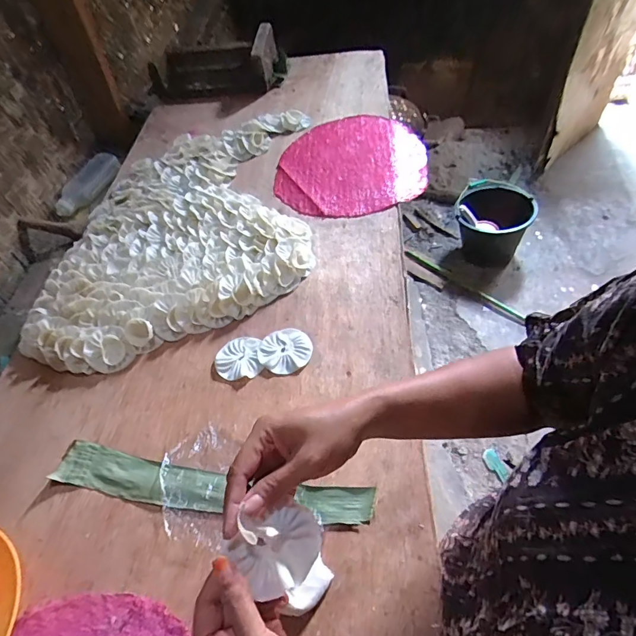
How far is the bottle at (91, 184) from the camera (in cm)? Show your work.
Endpoints: (115, 156), (56, 215)
True size ≈ 21.3 cm
Size in the image = sqrt((115 - 56)^2 + (215 - 156)^2) = 83 px
Focal length ≈ 430 px
Depth = focal length * true size / size in the image = 430 * 21.3 / 83 = 110.3 cm
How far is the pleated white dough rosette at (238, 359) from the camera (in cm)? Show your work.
Endpoints: (213, 365), (263, 365)
True size ≈ 7.6 cm
Size in the image = 263 - 213 = 50 px
Depth = focal length * true size / size in the image = 430 * 7.6 / 50 = 65.4 cm
